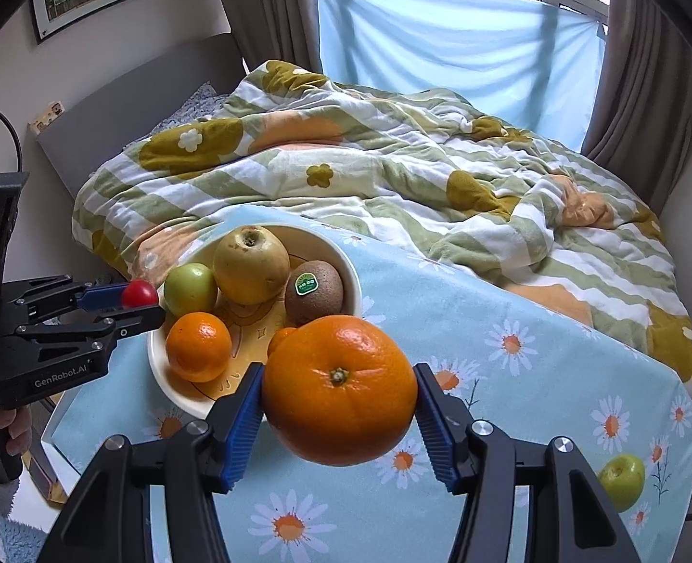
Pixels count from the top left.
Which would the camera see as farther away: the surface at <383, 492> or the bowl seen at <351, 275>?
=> The bowl seen at <351, 275> is the more distant one.
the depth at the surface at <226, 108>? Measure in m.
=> Around 0.847 meters.
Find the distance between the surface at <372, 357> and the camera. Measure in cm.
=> Around 9.5 centimeters.
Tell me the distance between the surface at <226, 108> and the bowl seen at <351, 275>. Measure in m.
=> Around 0.947 meters, point to point.
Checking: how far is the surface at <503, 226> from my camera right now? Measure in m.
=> The surface at <503, 226> sits about 0.468 meters away.
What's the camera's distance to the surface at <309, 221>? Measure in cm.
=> Close to 36.1 centimeters.
